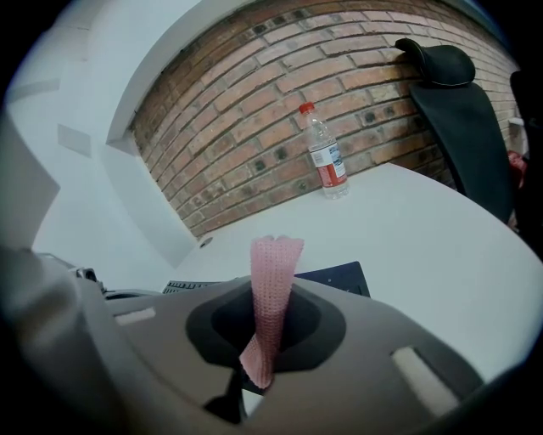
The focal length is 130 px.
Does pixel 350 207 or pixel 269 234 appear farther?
pixel 269 234

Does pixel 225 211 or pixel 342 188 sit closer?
pixel 342 188

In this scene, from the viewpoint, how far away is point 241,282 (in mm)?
83

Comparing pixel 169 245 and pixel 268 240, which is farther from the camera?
pixel 169 245

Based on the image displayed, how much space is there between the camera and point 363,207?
21.9 cm

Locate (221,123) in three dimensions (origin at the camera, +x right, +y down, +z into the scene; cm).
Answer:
(-16.2, -28.8, 34.9)

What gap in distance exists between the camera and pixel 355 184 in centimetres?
30.1

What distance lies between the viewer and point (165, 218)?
1.734ft

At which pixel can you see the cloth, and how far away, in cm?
(273,290), 6.9 cm

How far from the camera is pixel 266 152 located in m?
0.373

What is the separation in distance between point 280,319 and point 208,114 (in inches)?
20.77

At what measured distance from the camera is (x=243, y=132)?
0.355 metres

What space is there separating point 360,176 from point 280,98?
1.058 ft

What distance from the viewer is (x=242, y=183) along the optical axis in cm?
43.8

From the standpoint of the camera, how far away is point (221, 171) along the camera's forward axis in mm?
428

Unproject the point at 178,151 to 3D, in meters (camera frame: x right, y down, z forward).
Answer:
(-0.367, -0.244, 0.415)

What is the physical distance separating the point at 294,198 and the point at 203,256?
0.367m

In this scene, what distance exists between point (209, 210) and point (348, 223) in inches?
19.99
